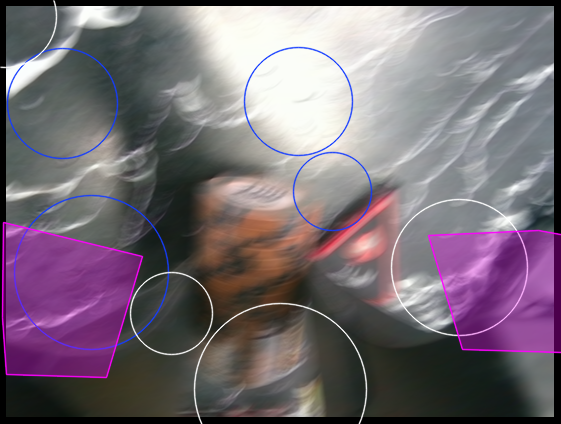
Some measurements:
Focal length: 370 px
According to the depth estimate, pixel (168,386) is 0.09 m from the camera.
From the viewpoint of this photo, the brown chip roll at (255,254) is 0.12 m away.
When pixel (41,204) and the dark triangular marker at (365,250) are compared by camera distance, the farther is the dark triangular marker at (365,250).
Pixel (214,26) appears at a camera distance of 0.13 m.
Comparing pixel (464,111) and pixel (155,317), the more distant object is pixel (464,111).
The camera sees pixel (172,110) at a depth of 0.14 m.
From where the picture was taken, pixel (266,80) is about 0.14 m away.
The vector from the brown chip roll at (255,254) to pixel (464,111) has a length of 0.12 m.
